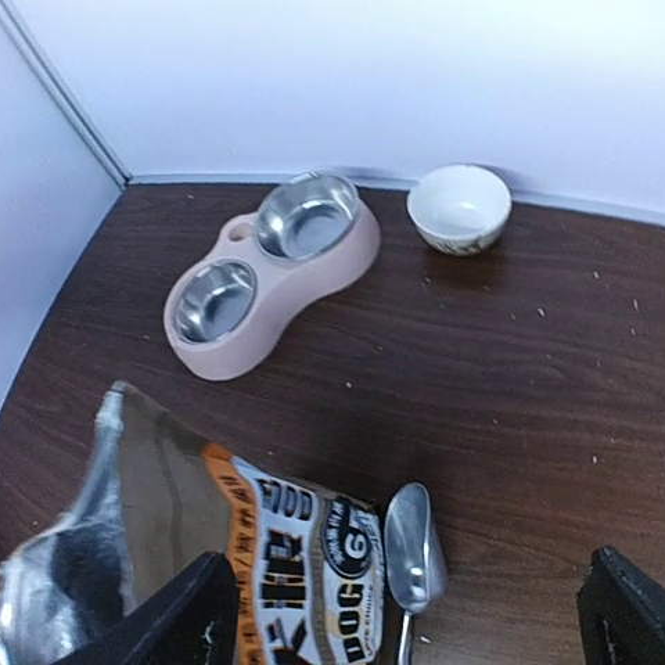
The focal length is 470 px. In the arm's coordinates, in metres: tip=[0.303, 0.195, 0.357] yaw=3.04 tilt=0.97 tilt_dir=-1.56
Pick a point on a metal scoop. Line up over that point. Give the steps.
Metal scoop: pixel (416, 567)
Going straight down, the gripper lands at: (467, 584)
Error right in the picture: about -0.040 m
Error up in the picture: about 0.016 m
Picture right, in the arm's axes = (cos(yaw), sin(yaw)) = (cos(3.04), sin(3.04)) = (-0.995, 0.101)
Picture up, in the arm's axes = (-sin(yaw), cos(yaw)) = (-0.101, -0.995)
Move = error right * picture right + error up * picture up = -0.040 * (-0.995, 0.101) + 0.016 * (-0.101, -0.995) = (0.038, -0.020) m
Target = tip + move = (0.303, 0.195) + (0.038, -0.020) = (0.341, 0.175) m
Length of the move = sqrt(0.038^2 + (-0.020)^2) = 0.043 m
Lined up before moving (within 0.02 m)? 0.043 >= 0.02, so no
